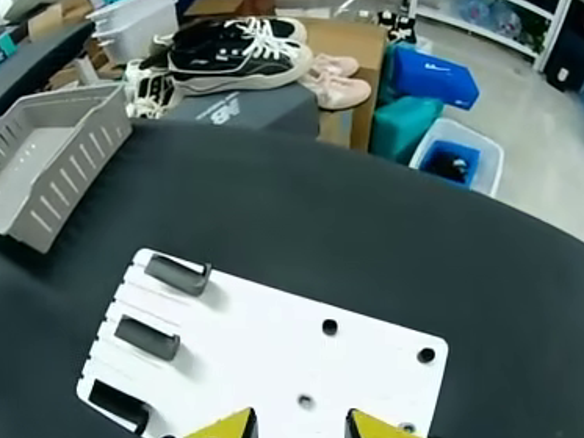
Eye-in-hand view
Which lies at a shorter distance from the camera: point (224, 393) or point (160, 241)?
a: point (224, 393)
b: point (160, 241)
a
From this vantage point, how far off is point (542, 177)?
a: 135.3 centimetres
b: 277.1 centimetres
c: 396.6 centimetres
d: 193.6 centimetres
a
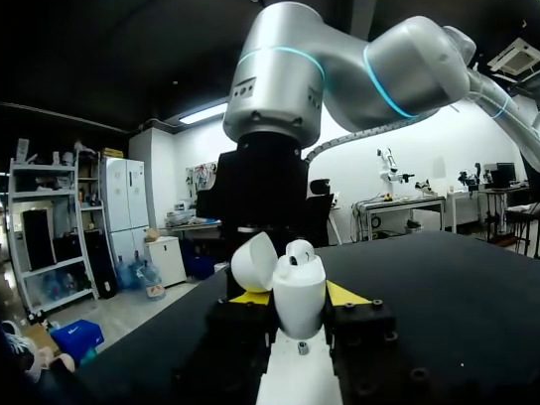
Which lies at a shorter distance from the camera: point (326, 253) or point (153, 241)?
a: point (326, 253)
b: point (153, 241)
a
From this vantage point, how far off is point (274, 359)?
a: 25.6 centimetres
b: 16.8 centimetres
b
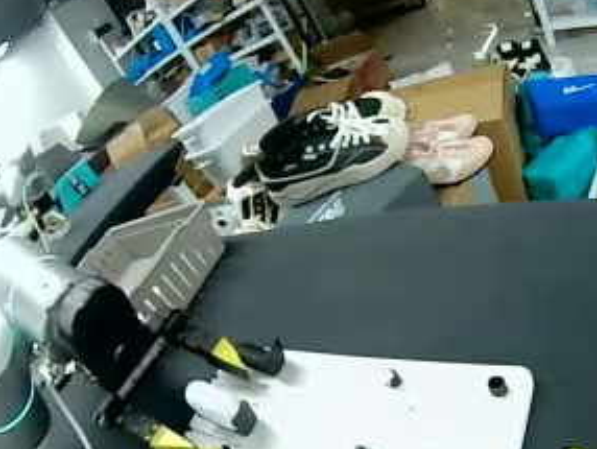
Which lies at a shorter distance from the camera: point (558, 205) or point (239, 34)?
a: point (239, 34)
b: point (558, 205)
b
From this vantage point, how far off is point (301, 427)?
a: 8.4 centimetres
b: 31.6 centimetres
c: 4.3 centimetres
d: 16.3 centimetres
b
